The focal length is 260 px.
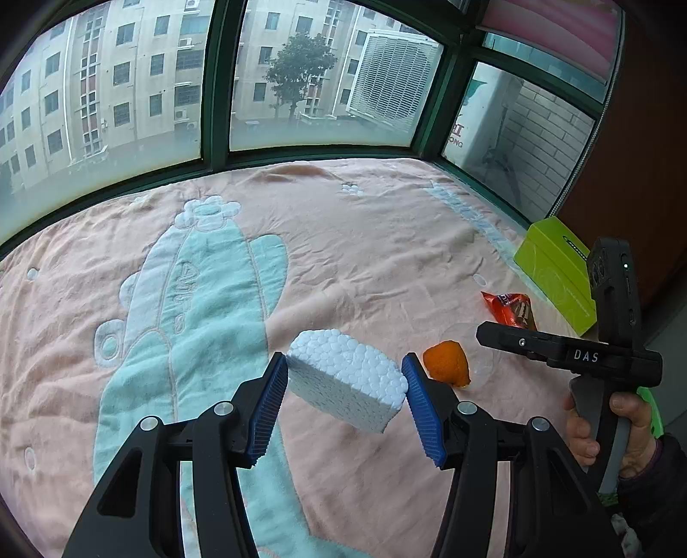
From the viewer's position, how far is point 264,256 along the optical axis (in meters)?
0.300

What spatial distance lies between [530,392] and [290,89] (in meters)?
0.650

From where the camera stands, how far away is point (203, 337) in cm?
21.1

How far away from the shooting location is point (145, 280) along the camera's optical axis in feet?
0.776

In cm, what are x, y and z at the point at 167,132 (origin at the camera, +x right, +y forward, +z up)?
(-32.0, 33.7, 29.2)

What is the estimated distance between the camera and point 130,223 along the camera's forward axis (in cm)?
28.7

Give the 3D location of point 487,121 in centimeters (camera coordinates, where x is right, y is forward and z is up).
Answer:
(55.2, 74.1, 65.1)

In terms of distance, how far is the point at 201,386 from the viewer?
0.184 metres

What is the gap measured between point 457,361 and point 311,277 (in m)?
0.175

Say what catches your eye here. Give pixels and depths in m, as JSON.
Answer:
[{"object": "pink blanket", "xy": [343, 240], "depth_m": 0.347}, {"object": "peel", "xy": [446, 363], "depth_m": 0.229}, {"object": "lime-green box", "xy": [554, 274], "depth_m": 0.353}, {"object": "white foam block", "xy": [348, 378], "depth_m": 0.104}]

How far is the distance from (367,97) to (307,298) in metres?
0.564

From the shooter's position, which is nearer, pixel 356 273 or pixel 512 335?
pixel 512 335

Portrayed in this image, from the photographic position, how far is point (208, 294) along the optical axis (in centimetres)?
24.5

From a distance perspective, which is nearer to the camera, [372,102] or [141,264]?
[141,264]

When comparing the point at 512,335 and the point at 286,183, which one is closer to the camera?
the point at 512,335

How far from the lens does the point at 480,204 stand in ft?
1.900

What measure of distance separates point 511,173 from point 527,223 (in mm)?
606

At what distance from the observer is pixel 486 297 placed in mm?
313
